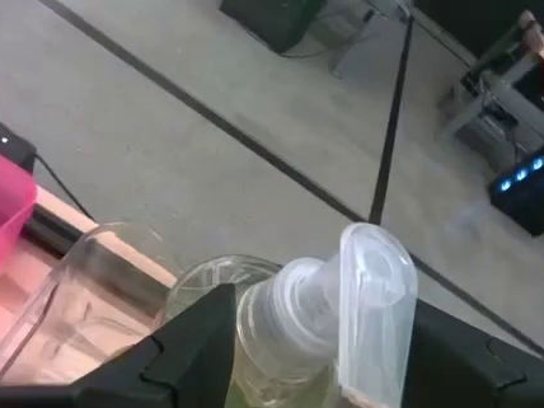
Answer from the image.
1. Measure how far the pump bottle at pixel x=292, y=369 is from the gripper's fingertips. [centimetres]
2.0 centimetres away.
